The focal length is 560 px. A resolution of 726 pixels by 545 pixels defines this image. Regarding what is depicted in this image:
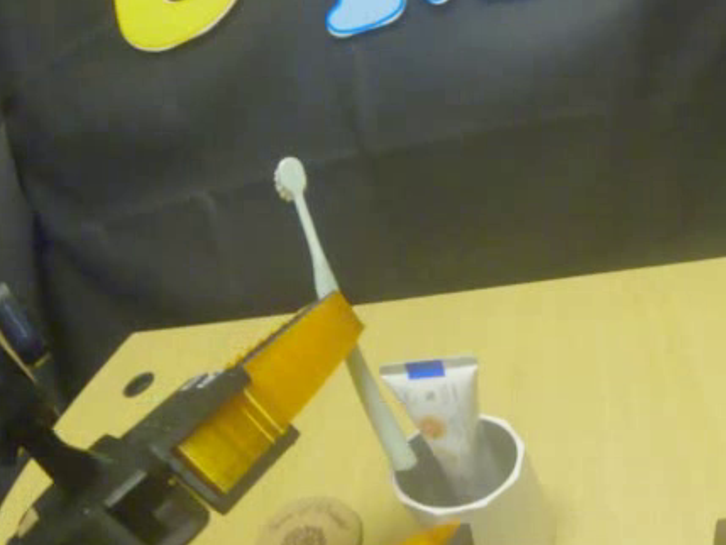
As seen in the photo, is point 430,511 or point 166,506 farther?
point 430,511

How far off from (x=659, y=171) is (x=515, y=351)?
0.989ft

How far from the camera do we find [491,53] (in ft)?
1.86

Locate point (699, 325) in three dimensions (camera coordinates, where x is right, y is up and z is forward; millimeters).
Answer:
(304, -56, 428)

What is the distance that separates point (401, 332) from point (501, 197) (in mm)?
221

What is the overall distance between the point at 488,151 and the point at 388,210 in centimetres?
16.0

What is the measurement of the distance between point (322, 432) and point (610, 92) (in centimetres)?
50.3

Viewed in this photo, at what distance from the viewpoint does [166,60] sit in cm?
72.7

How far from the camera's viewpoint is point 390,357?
572 mm

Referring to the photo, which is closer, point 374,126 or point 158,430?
point 158,430

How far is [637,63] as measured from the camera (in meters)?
0.51

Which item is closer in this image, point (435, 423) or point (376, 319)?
point (435, 423)

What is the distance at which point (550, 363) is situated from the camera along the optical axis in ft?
1.53

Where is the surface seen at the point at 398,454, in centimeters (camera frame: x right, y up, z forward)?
(1.3, -10.7, 27.5)

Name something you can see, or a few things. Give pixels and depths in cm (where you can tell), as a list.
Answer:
- round brown coaster [310,539]: 36.6 cm
- white cup [495,518]: 24.5 cm
- toothbrush [319,256]
- toothpaste tube [440,408]: 24.1 cm

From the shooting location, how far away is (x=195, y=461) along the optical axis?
17.9 centimetres

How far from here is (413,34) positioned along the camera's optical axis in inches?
23.32

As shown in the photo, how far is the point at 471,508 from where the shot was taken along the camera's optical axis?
0.24 metres
